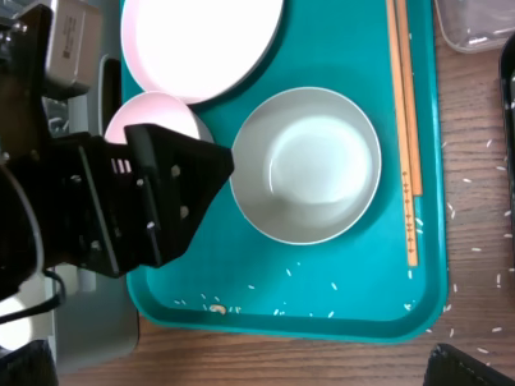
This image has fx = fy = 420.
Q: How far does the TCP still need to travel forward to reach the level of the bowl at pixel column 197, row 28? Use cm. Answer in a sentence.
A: The forward distance from the fingertips along the approach axis to the bowl at pixel column 197, row 28 is 38.2 cm.
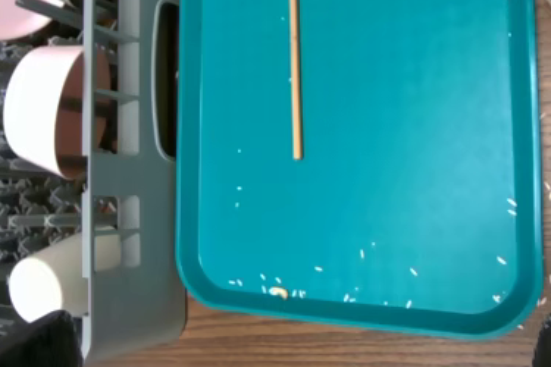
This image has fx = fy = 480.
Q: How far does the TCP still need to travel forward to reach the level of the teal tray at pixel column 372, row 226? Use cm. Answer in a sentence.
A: The forward distance from the fingertips along the approach axis to the teal tray at pixel column 372, row 226 is 24.3 cm.
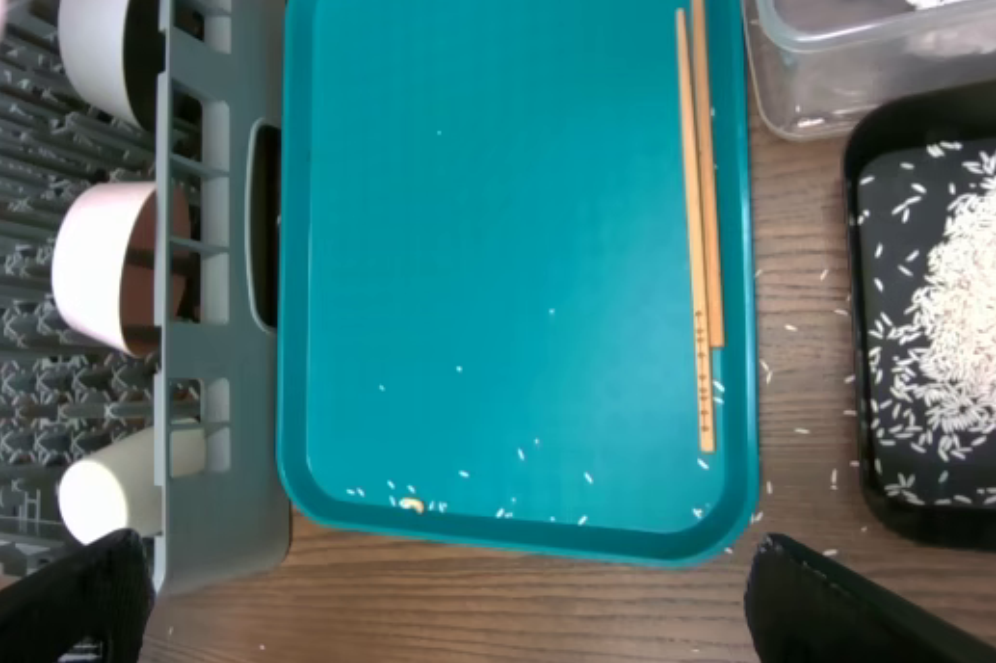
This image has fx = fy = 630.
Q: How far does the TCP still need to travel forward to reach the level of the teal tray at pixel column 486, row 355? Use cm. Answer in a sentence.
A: The forward distance from the fingertips along the approach axis to the teal tray at pixel column 486, row 355 is 27.3 cm.
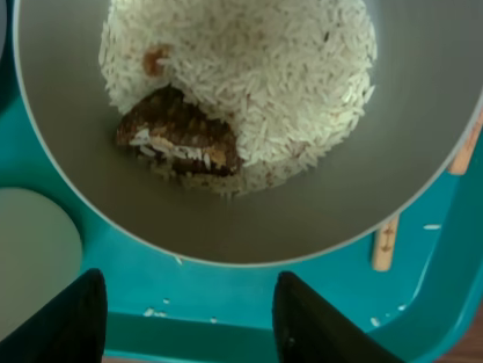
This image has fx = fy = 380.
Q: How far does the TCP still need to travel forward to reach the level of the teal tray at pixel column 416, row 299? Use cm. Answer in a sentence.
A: The forward distance from the fingertips along the approach axis to the teal tray at pixel column 416, row 299 is 5.8 cm.
